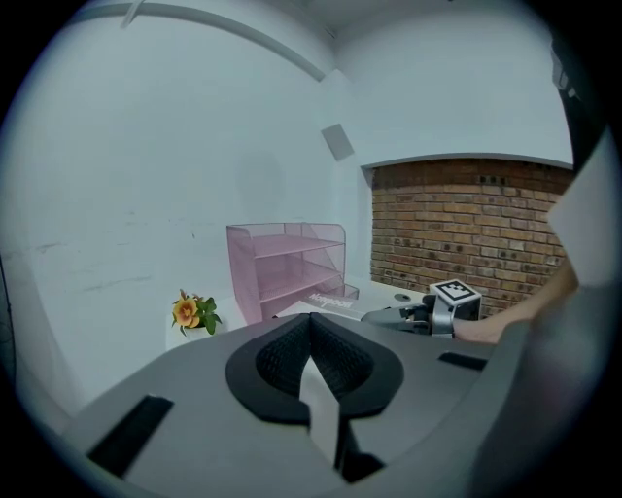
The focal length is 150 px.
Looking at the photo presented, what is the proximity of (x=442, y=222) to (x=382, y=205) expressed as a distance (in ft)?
1.280

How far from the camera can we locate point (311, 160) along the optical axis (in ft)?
2.412

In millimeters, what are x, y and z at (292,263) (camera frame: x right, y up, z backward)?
(-64, -65, -557)

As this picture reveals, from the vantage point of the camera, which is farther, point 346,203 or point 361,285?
point 346,203

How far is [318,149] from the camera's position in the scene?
76.4 centimetres

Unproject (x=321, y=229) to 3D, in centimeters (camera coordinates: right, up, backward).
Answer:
(3.6, 5.0, -41.9)

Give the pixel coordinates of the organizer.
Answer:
[287,268]

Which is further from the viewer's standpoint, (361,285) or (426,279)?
(426,279)

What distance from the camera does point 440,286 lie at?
0.618 ft

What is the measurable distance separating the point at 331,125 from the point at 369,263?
0.928 m

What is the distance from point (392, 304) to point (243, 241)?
50.6 cm

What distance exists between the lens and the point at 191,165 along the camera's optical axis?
37.5 centimetres

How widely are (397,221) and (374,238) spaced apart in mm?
193

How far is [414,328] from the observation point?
16.8 cm

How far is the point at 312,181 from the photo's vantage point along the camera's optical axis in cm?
75.6

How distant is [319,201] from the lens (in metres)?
0.808

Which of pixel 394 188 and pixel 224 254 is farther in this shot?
pixel 394 188

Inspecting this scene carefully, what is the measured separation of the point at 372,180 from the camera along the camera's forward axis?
924mm
